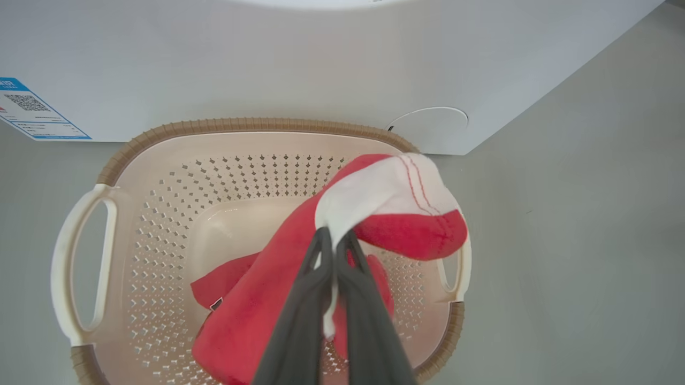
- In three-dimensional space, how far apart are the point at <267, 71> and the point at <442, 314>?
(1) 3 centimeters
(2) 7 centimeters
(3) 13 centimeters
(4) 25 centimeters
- (4) 25 centimeters
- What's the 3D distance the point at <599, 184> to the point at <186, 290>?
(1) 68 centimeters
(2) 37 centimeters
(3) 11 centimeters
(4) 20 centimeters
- (1) 68 centimeters
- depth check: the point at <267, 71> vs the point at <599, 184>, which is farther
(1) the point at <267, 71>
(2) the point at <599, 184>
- (2) the point at <599, 184>
